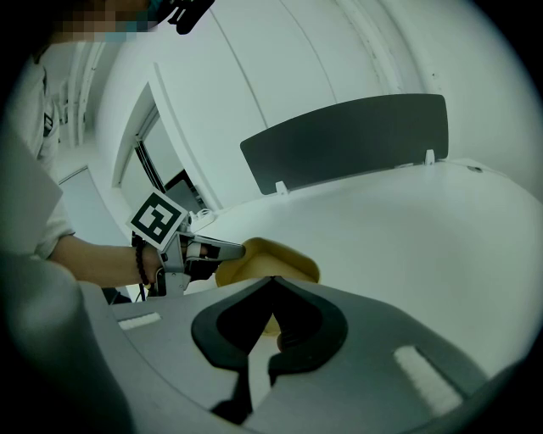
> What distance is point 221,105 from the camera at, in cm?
46
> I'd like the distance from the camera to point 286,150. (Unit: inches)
16
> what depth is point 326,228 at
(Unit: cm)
27
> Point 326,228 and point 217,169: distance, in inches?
25
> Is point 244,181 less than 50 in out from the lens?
yes
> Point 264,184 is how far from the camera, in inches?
20
